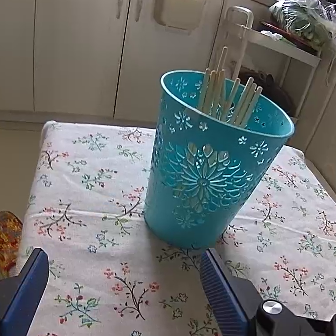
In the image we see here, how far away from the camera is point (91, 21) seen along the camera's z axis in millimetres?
933

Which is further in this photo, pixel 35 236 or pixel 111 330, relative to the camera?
pixel 35 236

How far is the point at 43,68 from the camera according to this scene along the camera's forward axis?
1.014 meters

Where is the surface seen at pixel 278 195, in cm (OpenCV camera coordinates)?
(18.6, 4.3, 42.2)

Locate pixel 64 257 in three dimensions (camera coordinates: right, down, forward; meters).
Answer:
(-0.099, 0.088, 0.240)

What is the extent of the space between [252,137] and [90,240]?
18.8 cm

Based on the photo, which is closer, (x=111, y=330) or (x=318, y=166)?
(x=111, y=330)

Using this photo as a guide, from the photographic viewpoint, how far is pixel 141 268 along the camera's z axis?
0.847 feet

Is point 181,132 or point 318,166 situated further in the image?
point 318,166

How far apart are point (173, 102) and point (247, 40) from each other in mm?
768

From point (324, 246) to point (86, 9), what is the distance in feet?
3.494

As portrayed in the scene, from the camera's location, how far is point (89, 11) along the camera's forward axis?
905mm

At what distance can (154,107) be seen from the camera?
48.17 inches

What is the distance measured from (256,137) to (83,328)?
0.679 ft

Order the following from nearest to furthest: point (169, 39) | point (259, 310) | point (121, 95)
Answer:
point (259, 310)
point (169, 39)
point (121, 95)

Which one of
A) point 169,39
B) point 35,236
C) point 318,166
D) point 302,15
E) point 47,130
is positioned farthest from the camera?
point 169,39

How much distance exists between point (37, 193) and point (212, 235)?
8.16 inches

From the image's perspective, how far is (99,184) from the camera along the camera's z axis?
336mm

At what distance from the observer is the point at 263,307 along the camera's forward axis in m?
0.076

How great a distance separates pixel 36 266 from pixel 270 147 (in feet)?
0.609

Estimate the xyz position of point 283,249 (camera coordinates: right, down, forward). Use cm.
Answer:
(15.9, 10.5, 32.9)

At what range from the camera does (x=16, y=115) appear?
111.5 centimetres

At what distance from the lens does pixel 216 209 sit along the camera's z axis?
0.250 m
